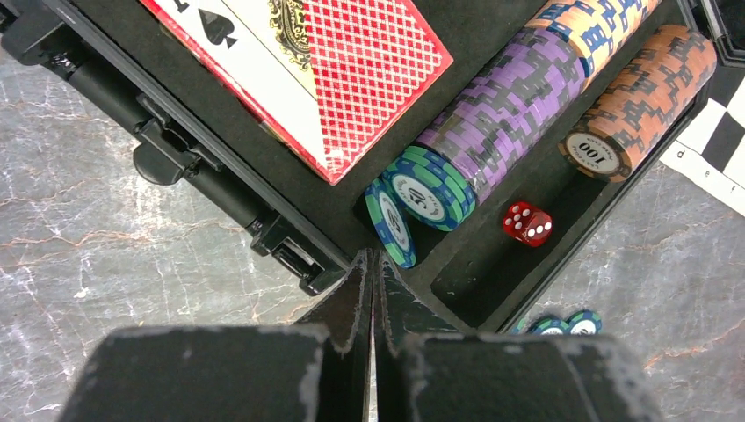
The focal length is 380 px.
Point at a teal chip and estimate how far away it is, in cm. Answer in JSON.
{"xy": [392, 229], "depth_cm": 14.9}
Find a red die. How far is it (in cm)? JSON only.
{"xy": [529, 223], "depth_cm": 18.8}
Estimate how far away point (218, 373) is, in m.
0.032
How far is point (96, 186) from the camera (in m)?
0.176
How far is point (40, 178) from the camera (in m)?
0.169
